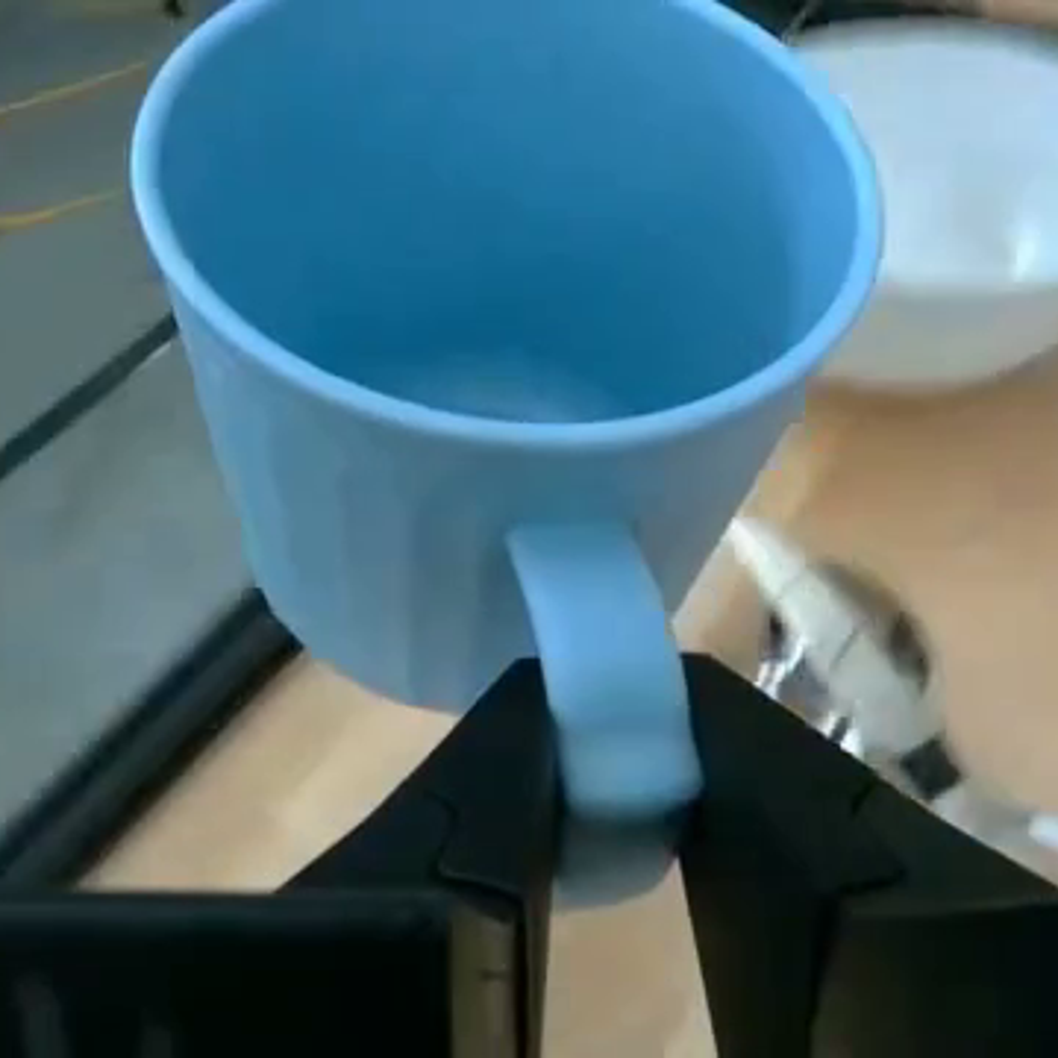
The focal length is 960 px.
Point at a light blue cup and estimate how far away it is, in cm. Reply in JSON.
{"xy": [512, 221], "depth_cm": 16.0}
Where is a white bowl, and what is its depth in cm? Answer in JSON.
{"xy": [1035, 145], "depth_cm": 32.0}
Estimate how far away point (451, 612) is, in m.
0.115
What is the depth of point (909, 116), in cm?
33.9
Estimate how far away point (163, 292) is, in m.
1.950
